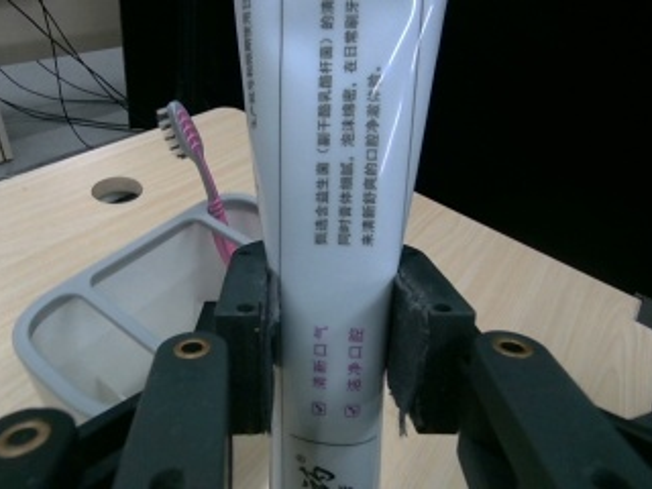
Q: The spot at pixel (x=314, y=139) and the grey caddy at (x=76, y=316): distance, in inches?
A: approximately 6.5 in
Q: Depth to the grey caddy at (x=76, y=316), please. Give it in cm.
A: approximately 18.8 cm
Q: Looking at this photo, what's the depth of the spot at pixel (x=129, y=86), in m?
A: approximately 1.643 m
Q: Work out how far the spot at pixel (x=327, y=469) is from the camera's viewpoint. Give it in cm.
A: approximately 9.8 cm
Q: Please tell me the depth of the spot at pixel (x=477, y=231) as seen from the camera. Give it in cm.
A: approximately 49.1 cm
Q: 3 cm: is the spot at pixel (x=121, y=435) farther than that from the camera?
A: yes
